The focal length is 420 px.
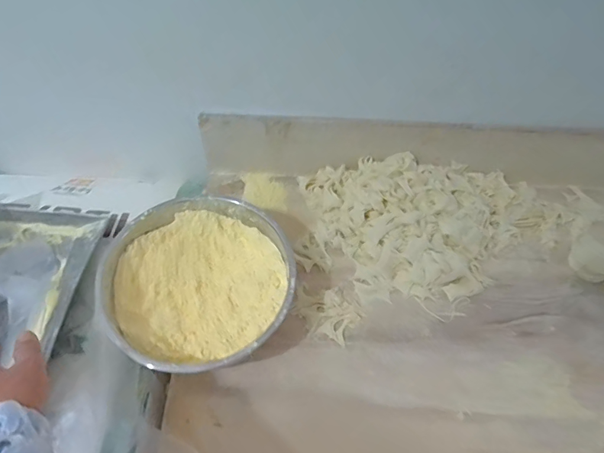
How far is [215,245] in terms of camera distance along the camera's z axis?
63.7cm

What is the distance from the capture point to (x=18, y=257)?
59.8 cm

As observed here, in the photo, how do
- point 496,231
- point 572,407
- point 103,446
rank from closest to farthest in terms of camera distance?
point 103,446
point 572,407
point 496,231

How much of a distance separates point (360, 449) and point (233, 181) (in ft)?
1.540

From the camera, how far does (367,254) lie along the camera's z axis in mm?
656

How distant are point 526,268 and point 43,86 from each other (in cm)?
90.6

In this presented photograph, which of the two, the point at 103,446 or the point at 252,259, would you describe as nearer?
the point at 103,446

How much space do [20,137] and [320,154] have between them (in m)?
0.579

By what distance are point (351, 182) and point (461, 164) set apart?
0.591 ft

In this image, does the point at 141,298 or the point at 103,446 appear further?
the point at 141,298

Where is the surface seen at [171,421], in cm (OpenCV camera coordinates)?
(-16.4, 24.6, 51.8)

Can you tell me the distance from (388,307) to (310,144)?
0.303 m

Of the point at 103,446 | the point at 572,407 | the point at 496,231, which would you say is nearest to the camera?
the point at 103,446

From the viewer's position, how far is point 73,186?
0.724m

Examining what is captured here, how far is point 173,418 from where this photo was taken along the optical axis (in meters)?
0.521

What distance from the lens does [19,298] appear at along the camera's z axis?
524 millimetres

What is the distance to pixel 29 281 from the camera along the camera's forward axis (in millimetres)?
549

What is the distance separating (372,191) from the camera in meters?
0.668

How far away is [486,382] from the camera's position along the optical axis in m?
0.570

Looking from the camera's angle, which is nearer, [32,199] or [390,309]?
[390,309]

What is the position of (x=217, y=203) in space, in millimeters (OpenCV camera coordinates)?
(-124, -33, 605)

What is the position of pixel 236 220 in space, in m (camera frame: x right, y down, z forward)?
(-0.100, -0.010, 0.632)

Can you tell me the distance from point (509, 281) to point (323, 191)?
328mm
